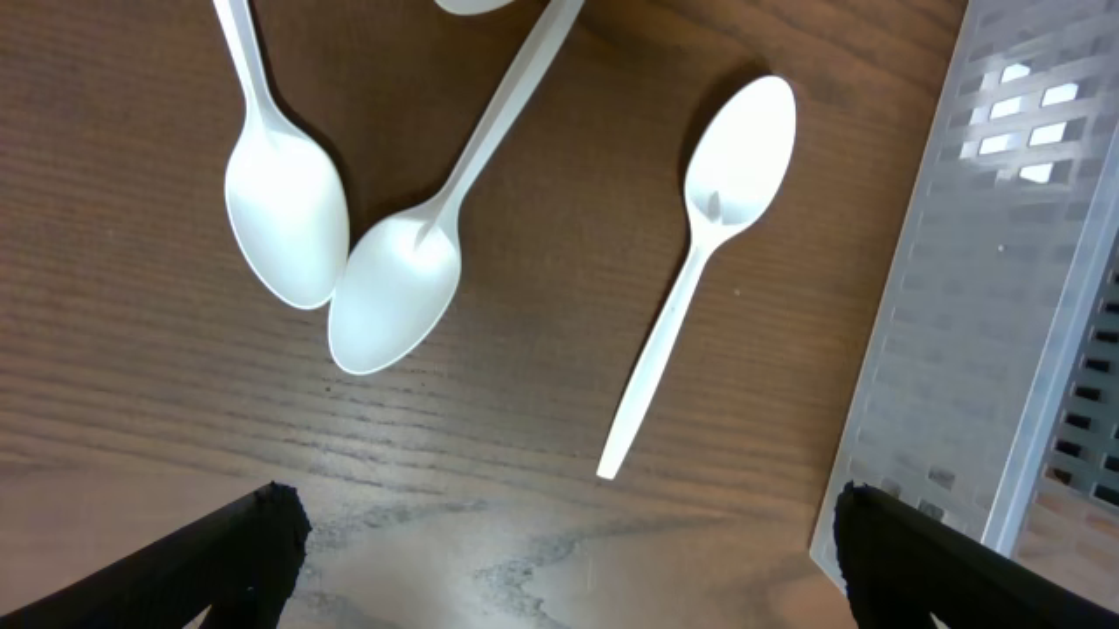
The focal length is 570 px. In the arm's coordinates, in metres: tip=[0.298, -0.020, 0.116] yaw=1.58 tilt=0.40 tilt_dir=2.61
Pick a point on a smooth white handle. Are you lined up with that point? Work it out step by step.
Smooth white handle: at (667, 331)
Where the gripper would land: (490, 363)
Error right in the image ≈ 0.071 m
Error up in the image ≈ 0.011 m
Image right, in the arm's axes = (cos(yaw), sin(yaw)) = (cos(1.58), sin(1.58)) = (-0.009, 1.000)
Image up, in the arm's axes = (-sin(yaw), cos(yaw)) = (-1.000, -0.009)
Move = error right * image right + error up * image up = 0.071 * (-0.009, 1.000) + 0.011 * (-1.000, -0.009) = (-0.012, 0.071) m
Target = tip + move = (0.298, -0.020) + (-0.012, 0.071) = (0.286, 0.051) m
Length of the move = sqrt((-0.012)^2 + 0.071^2) = 0.072 m
Lined up (within 0.02 m)? 0.072 >= 0.02, so no
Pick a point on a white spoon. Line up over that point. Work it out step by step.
White spoon: at (743, 151)
Where the gripper would land: (490, 363)
Error right in the image ≈ 0.096 m
Error up in the image ≈ 0.082 m
Image right, in the arm's axes = (cos(yaw), sin(yaw)) = (cos(1.58), sin(1.58)) = (-0.009, 1.000)
Image up, in the arm's axes = (-sin(yaw), cos(yaw)) = (-1.000, -0.009)
Move = error right * image right + error up * image up = 0.096 * (-0.009, 1.000) + 0.082 * (-1.000, -0.009) = (-0.083, 0.095) m
Target = tip + move = (0.298, -0.020) + (-0.083, 0.095) = (0.215, 0.075) m
Length of the move = sqrt((-0.083)^2 + 0.095^2) = 0.126 m
Lined up before moving (within 0.02 m)? 0.126 >= 0.02, so no
